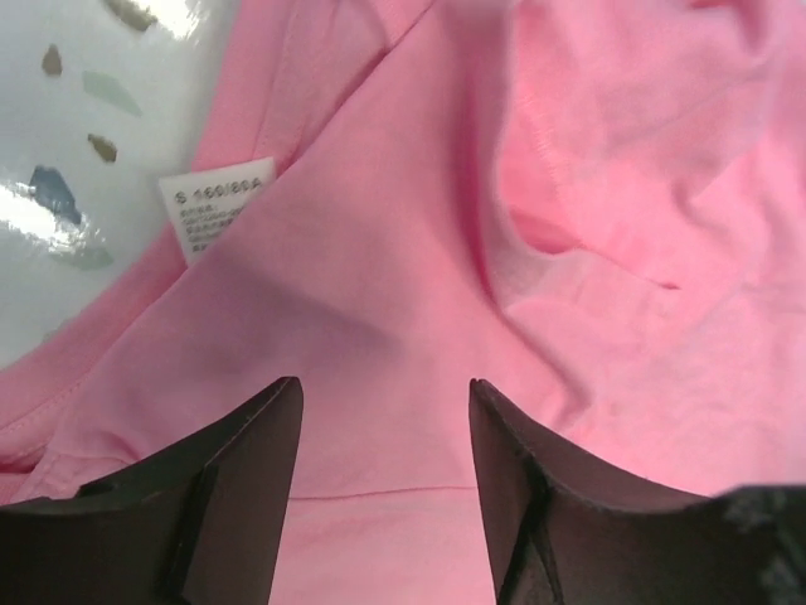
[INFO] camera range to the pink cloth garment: 8.0 inches
